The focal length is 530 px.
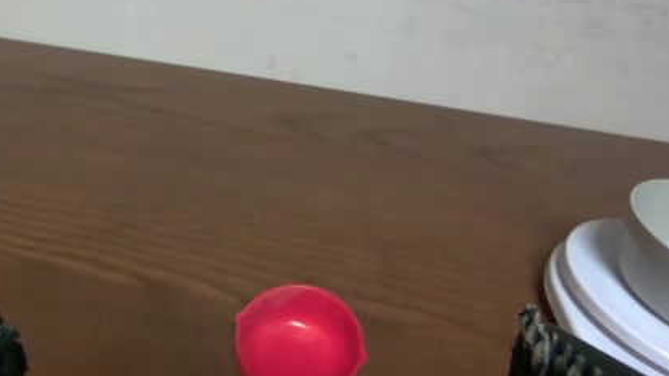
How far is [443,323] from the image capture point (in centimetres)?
33.4

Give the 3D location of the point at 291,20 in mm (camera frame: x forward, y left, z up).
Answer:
(579, 49, 188)

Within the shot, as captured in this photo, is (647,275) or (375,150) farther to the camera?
(375,150)

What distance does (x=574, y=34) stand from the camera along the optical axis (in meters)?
0.588

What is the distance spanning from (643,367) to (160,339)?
0.264 m

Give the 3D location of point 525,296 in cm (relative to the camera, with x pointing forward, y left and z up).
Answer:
(36.9, -12.6, -7.2)

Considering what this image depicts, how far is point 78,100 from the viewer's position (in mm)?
482

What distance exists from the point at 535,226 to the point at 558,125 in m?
0.227

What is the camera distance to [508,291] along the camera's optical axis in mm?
371

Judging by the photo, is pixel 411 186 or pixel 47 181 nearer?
pixel 47 181

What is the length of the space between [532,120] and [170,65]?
41.6 cm

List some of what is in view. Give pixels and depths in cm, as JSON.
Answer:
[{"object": "scoop", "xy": [299, 349], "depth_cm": 29.7}]

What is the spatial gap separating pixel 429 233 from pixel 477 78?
278 mm

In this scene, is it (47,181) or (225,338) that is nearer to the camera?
(225,338)

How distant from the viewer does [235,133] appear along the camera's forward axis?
479mm

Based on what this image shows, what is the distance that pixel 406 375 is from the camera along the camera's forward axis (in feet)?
0.978

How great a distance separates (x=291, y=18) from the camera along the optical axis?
1.896 feet

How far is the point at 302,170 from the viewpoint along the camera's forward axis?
45.0 cm
